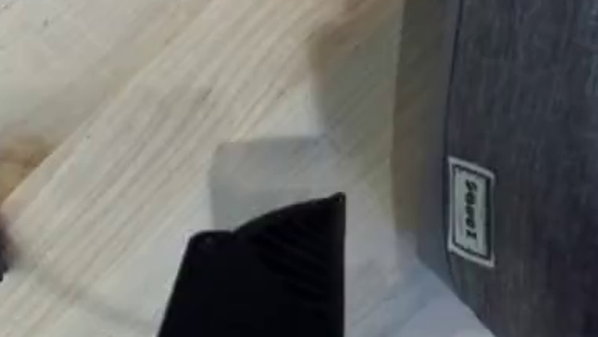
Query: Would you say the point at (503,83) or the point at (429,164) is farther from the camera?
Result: point at (429,164)
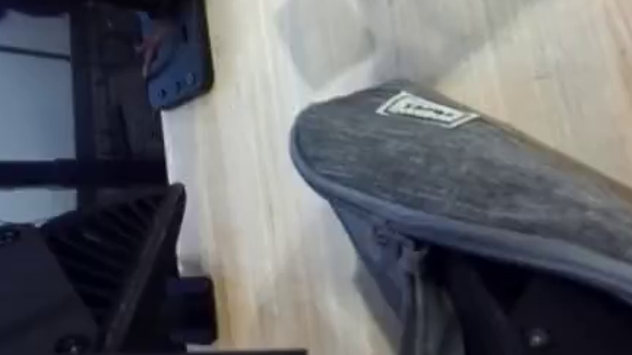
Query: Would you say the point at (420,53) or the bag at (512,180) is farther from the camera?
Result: point at (420,53)
